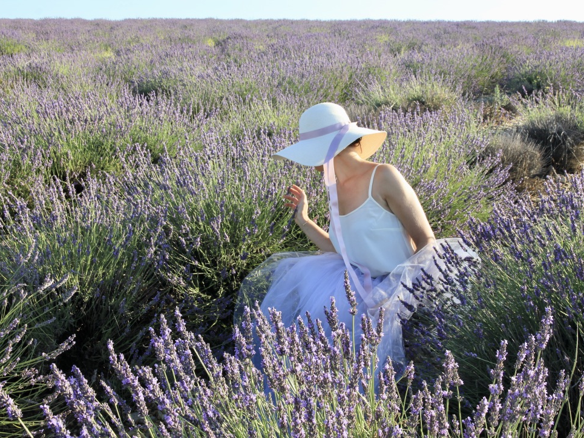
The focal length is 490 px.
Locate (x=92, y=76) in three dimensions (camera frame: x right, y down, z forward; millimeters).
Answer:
(-2752, -1965, 6785)

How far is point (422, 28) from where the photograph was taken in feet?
53.0

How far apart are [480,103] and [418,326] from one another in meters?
4.60

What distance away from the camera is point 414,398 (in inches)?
41.5

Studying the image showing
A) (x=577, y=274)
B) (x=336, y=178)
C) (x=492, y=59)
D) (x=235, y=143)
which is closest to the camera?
(x=577, y=274)

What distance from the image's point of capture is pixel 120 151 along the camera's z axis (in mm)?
3920

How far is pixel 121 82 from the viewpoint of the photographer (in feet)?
21.0

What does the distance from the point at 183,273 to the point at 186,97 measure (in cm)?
368

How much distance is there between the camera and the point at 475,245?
6.29ft

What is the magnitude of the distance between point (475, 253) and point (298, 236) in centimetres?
114

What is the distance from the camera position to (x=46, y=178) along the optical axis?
11.8 ft

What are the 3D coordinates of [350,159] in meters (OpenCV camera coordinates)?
(0.25, -0.26, 2.11)

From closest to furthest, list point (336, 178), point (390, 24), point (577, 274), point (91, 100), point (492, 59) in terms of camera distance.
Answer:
point (577, 274) → point (336, 178) → point (91, 100) → point (492, 59) → point (390, 24)

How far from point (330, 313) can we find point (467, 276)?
715mm

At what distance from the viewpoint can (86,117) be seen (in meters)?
4.19

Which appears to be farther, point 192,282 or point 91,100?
point 91,100

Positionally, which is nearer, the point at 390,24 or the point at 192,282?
the point at 192,282

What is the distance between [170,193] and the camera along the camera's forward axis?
2665 millimetres

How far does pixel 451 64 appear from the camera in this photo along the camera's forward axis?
715 centimetres

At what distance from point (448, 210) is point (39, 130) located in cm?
319

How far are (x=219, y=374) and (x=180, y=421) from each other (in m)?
0.14

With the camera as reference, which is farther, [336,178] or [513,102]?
[513,102]

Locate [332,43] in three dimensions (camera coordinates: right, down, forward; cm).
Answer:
(81, -351, 975)
